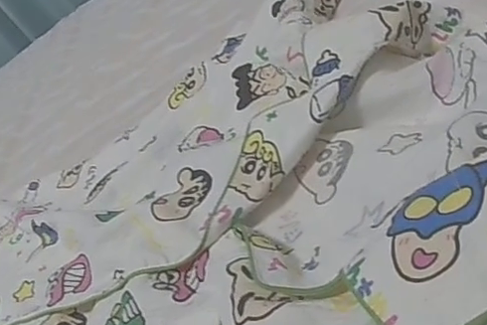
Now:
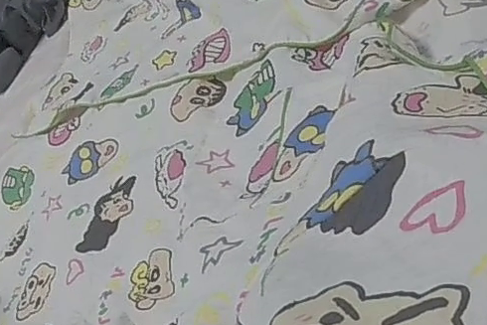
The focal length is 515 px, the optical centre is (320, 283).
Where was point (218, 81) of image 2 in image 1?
[78, 314]
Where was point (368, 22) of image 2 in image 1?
[224, 232]
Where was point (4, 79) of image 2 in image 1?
out of view
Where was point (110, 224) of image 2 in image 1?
out of view
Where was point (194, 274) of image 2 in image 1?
out of view
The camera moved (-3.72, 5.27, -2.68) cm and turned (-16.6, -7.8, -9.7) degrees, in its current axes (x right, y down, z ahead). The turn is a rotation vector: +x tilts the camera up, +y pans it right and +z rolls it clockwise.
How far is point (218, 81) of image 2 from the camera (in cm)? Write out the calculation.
In image 1: (78, 314)
Lens distortion: too large to triangulate
Depth by eye ≈ 35.6 cm
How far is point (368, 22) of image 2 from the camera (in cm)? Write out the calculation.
In image 1: (224, 232)
Lens distortion: too large to triangulate
Depth by eye ≈ 30.1 cm
